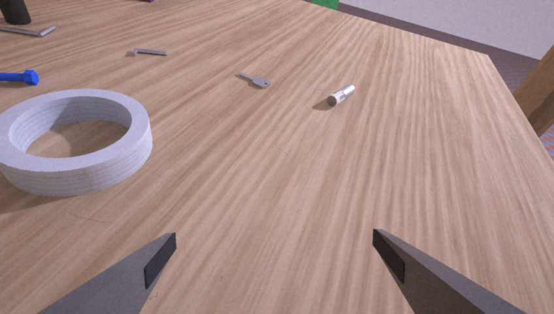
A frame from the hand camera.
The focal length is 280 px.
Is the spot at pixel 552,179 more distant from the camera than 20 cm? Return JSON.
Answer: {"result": true}
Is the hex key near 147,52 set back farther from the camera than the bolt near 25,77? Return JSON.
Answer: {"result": true}
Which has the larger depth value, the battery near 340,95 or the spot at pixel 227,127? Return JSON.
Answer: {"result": "battery near 340,95"}
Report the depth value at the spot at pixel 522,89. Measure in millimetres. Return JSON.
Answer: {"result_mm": 1013}
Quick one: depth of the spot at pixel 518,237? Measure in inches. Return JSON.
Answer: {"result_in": 9.1}
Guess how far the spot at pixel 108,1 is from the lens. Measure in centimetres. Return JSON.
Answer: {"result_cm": 47.4}
